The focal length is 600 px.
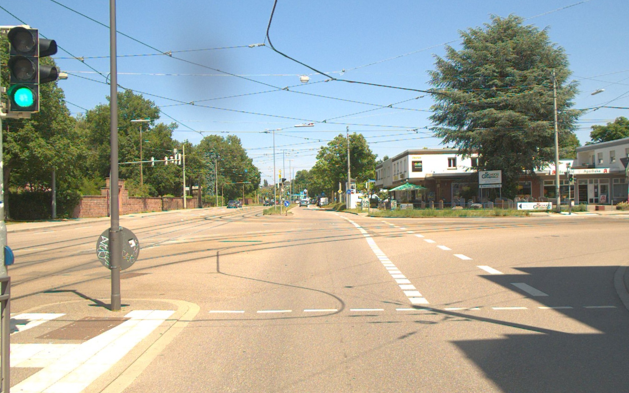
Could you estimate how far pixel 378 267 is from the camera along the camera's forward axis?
1350 centimetres

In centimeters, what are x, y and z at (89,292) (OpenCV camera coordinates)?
(-383, 155, 1026)

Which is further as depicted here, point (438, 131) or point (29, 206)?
point (438, 131)

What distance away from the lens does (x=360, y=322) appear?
7686 millimetres

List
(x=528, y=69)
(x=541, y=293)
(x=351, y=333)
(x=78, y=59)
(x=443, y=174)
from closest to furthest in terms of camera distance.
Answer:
(x=351, y=333), (x=541, y=293), (x=78, y=59), (x=528, y=69), (x=443, y=174)

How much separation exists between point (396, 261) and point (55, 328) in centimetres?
895

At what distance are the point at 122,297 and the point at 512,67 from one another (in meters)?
53.0

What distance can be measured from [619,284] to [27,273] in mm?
11967

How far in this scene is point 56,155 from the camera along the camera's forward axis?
46.9m

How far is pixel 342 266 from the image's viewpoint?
45.2ft

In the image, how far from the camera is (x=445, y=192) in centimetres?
7037

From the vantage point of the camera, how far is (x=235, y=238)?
79.0ft

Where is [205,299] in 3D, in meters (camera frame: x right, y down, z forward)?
(-1.73, 1.55, 9.55)

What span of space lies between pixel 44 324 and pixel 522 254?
12100 millimetres

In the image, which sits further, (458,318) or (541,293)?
(541,293)

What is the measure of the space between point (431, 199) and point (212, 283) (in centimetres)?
5129

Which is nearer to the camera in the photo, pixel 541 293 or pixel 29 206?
pixel 541 293

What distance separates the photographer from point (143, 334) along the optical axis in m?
6.97

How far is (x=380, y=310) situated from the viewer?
328 inches

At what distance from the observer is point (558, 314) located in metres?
7.96

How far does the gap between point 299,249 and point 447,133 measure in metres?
43.6

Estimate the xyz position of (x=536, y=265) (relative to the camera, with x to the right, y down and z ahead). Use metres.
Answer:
(4.85, 1.45, 13.14)

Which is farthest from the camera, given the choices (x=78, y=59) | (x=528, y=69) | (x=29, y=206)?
(x=528, y=69)
